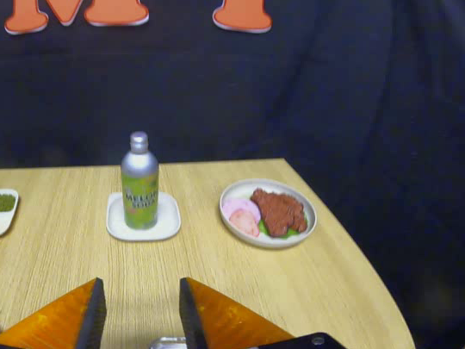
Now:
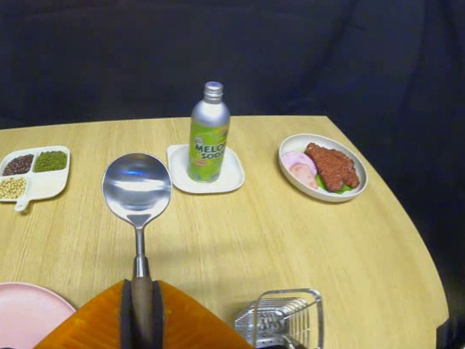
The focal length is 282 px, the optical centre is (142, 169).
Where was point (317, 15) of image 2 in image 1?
[271, 52]
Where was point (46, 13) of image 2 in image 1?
[7, 59]
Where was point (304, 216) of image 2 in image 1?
[240, 263]
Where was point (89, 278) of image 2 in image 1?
[18, 310]
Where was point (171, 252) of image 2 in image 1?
hidden
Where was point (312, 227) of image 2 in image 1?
[247, 274]
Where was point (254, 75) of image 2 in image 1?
[204, 121]
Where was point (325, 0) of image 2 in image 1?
[280, 35]
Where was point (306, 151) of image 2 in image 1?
[251, 197]
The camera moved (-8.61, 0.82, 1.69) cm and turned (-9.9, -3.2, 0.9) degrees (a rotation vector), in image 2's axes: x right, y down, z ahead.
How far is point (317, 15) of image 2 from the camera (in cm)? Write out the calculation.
Same point in image 1: (271, 52)
Lens distortion: too large to triangulate
Estimated depth ~ 47.2 cm
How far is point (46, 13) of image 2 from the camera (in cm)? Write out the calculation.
Same point in image 1: (7, 59)
Lens distortion: too large to triangulate
Estimated depth ~ 54.2 cm
